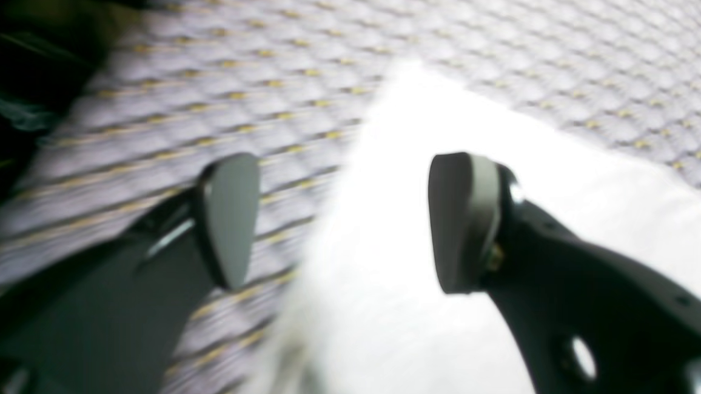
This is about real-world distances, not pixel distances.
[request] Between point x=39, y=122 and point x=1, y=290, how far is it?
[reply] Around 11.8 cm.
[request] What's the camera's distance to point x=590, y=150?
[reply] Somewhere near 25.0 cm.
[request] Is point x=526, y=87 more distant from the camera than 16 cm?
[reply] Yep
[request] Need depth of point x=39, y=122 from the camera.
[reply] It's about 23.3 cm away.
[request] Give me the depth of point x=337, y=206.
[reply] It's 22.9 cm away.
[request] Is the camera more than 60 cm away from point x=376, y=8?
[reply] Nope
[request] How far from the camera would you say point x=1, y=290 is?
[reply] It's roughly 20.0 cm from the lens.
[request] How far is point x=337, y=206 to point x=376, y=8?
[reply] Roughly 16.6 cm.
